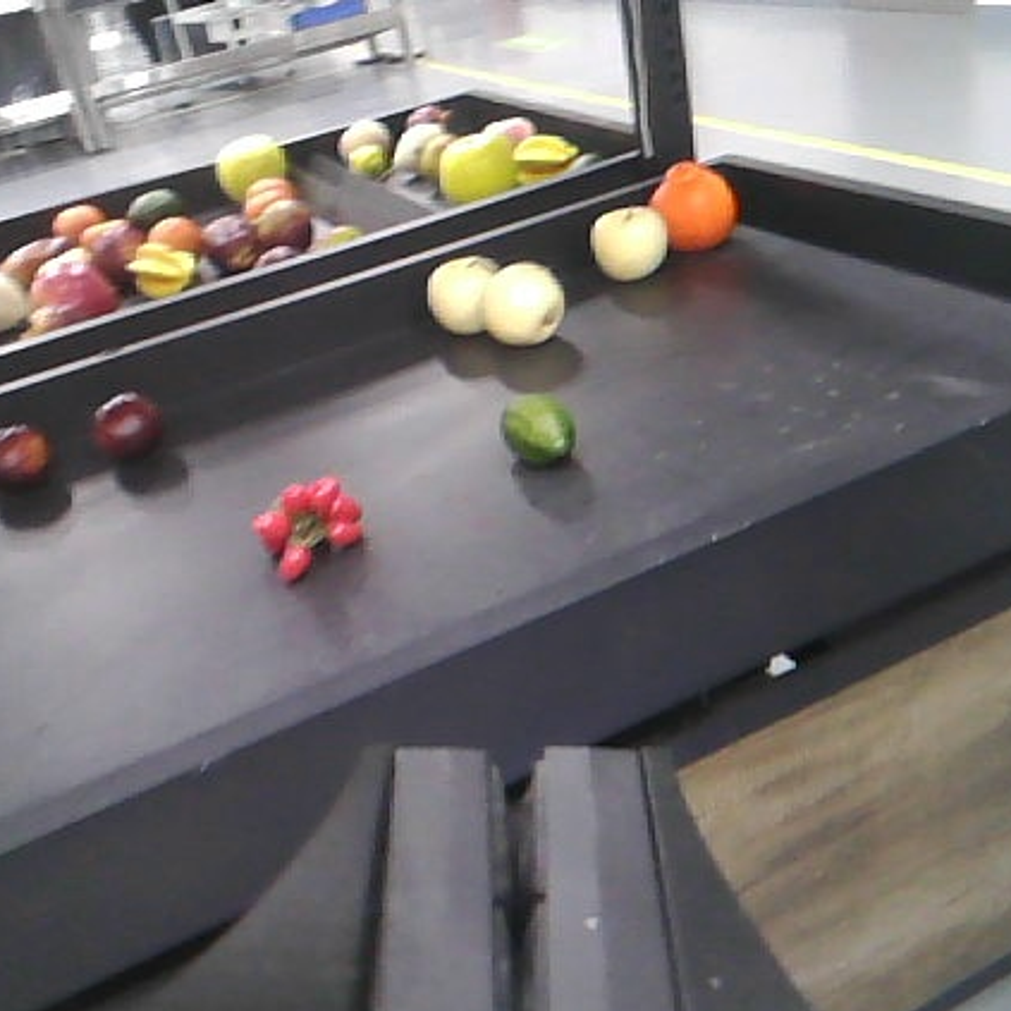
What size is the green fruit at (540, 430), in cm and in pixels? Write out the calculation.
Actual size ≈ 6.1 cm
Opposite edges: (503, 430), (574, 430)
Apparent size = 574 - 503 = 71 px
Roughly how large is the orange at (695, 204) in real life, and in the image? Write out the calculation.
Actual size ≈ 9.8 cm
Opposite edges: (676, 164), (714, 244)
Apparent size = sqrt((714 - 676)^2 + (244 - 164)^2) = 89 px
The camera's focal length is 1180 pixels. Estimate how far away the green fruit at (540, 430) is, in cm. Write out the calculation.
Depth = focal length * actual size / apparent size = 1180 * 6.1 / 71 = 101.4 cm
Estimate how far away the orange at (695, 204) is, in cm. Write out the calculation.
Depth = focal length * actual size / apparent size = 1180 * 9.8 / 89 = 129.9 cm
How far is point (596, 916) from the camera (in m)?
0.092
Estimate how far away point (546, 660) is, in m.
0.675
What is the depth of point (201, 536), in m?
0.981
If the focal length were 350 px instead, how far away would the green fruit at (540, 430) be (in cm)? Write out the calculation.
Depth = focal length * actual size / apparent size = 350 * 6.1 / 71 = 30.1 cm
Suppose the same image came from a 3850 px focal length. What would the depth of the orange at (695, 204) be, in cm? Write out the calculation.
Depth = focal length * actual size / apparent size = 3850 * 9.8 / 89 = 423.9 cm
